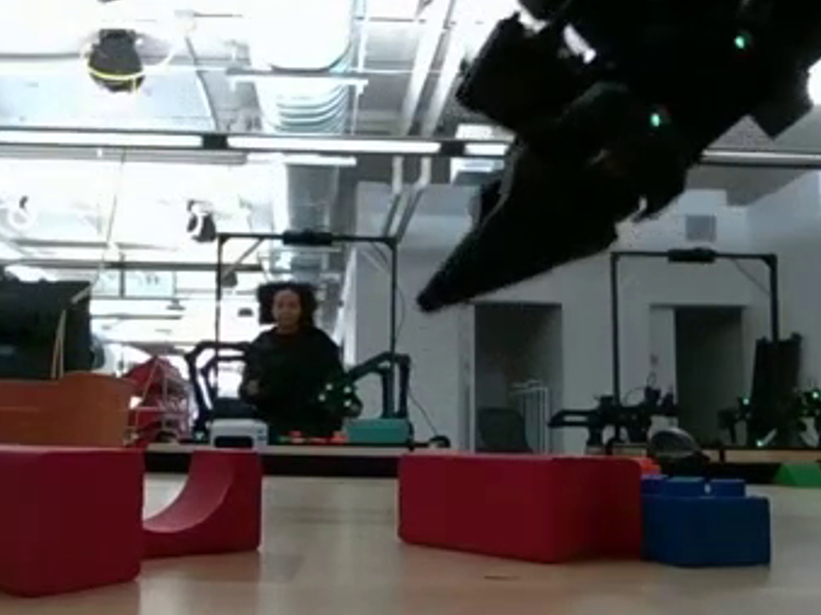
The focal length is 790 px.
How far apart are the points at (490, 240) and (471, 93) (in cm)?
9.5
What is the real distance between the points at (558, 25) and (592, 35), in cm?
6.2
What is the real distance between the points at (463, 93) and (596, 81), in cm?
11.8
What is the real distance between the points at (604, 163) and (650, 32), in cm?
12.9
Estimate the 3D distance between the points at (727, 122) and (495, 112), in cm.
11.3
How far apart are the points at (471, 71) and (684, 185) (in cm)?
12.6
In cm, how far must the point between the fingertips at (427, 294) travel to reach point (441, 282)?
2.2
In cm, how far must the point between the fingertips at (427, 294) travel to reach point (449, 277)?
2.4
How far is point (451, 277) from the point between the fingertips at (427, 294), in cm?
2.5
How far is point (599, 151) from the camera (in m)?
0.326
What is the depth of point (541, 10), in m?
0.362
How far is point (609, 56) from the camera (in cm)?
43.3
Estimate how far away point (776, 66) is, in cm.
38.6
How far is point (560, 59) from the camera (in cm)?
36.1
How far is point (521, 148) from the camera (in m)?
0.349
